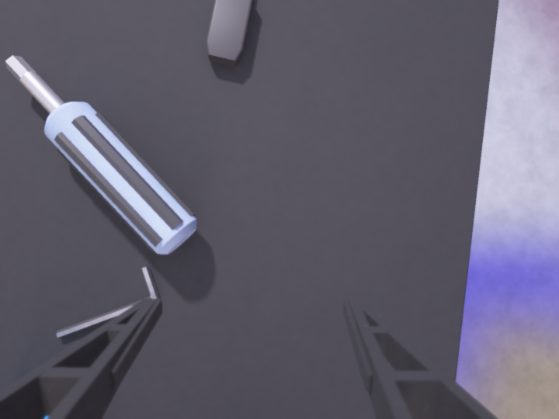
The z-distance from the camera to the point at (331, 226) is 19 cm.
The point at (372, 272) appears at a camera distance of 19 cm.
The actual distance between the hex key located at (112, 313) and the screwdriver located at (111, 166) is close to 7 cm.
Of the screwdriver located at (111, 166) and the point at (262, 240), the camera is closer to the screwdriver located at (111, 166).
